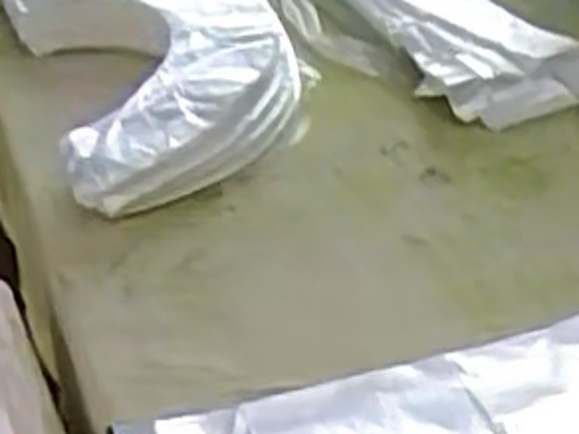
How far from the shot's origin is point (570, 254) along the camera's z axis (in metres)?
0.700

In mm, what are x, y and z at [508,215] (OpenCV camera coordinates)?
(130, -1, 743)

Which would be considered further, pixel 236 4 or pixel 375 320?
pixel 236 4

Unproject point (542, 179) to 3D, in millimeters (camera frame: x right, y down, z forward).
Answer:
(156, -23, 772)

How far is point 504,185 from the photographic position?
30.31 inches

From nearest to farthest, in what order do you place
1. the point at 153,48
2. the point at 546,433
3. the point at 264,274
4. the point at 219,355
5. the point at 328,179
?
the point at 546,433 < the point at 219,355 < the point at 264,274 < the point at 328,179 < the point at 153,48

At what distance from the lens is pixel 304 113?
86.9 cm

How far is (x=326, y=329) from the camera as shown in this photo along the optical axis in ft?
2.214

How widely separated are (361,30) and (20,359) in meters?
0.405

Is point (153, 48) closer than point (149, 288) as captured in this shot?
No

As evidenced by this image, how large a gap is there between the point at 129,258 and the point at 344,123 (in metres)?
0.202

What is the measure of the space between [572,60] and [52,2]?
390 millimetres

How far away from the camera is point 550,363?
0.607m

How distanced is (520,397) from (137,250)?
0.817 feet

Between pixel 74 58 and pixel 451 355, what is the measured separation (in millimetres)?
452

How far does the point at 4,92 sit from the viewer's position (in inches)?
36.81

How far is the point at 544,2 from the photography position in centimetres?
104.4

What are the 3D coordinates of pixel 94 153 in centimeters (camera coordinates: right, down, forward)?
(-12.0, -3.9, 77.6)

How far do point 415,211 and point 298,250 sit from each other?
7.7 centimetres

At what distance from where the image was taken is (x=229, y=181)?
2.543ft

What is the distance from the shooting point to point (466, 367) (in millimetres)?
610

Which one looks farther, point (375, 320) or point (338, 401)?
point (375, 320)

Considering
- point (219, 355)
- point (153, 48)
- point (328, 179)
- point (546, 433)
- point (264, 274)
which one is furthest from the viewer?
point (153, 48)
